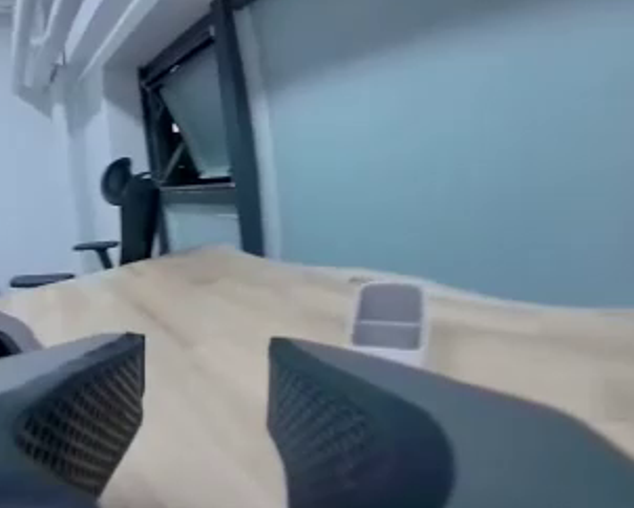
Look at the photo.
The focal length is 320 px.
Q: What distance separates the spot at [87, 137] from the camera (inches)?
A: 74.1 inches
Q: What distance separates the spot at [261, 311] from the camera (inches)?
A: 25.0 inches
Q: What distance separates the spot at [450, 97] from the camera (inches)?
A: 34.3 inches
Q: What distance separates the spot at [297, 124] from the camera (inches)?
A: 48.0 inches
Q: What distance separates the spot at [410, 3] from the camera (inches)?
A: 31.9 inches
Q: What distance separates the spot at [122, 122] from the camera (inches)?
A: 66.9 inches
